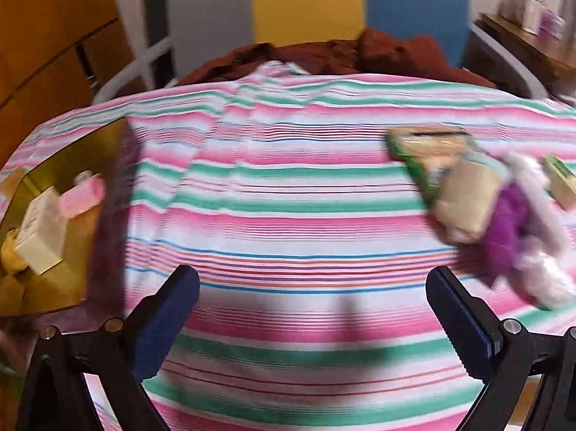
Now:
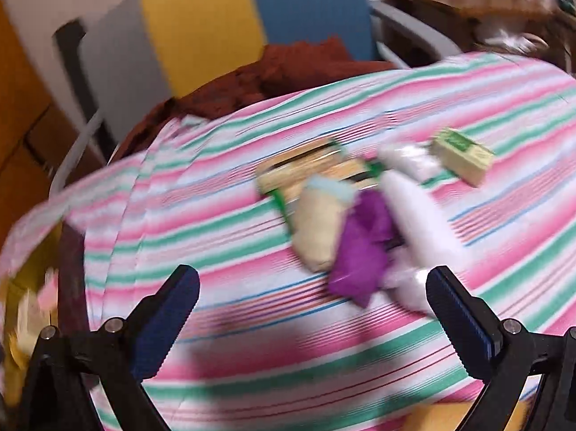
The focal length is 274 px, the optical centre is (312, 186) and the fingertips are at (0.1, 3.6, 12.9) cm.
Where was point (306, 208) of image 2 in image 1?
[468, 178]
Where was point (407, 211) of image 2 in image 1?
[543, 206]
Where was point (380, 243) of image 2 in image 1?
[518, 228]
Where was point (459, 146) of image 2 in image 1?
[563, 172]
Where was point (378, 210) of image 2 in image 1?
[520, 199]
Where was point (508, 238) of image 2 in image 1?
out of view
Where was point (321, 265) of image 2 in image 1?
[467, 236]
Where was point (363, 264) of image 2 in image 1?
[512, 240]
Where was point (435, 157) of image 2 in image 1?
[546, 175]
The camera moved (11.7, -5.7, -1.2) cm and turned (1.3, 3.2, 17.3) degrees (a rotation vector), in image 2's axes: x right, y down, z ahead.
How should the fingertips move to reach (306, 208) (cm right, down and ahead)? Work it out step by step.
Match in image 1: (468, 178)
Lens distortion: too large to triangulate
Depth ≈ 22.5 cm
Right of the camera = (x − centre x) × depth / focal length = (306 − 312) × 22.5 / 274 = -0.5 cm
Down from the camera = (y − centre y) × depth / focal length = (208 − 186) × 22.5 / 274 = 1.8 cm
From the fingertips = (right, down, depth) − fingertips = (-0.5, 1.8, 22.5) − (0.1, 3.6, 12.9) = (-0.6, -1.8, 9.6) cm
Between the fingers? no
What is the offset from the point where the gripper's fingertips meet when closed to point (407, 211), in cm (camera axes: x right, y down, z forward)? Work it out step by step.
Match in image 1: (543, 206)
Lens distortion: too large to triangulate
Depth ≈ 19.7 cm
Right of the camera ≈ 7.2 cm
Down from the camera ≈ 1.9 cm
From the fingertips = (right, down, depth) − fingertips = (7.2, 1.9, 19.7) − (0.1, 3.6, 12.9) = (7.1, -1.7, 6.8) cm
Between the fingers? no
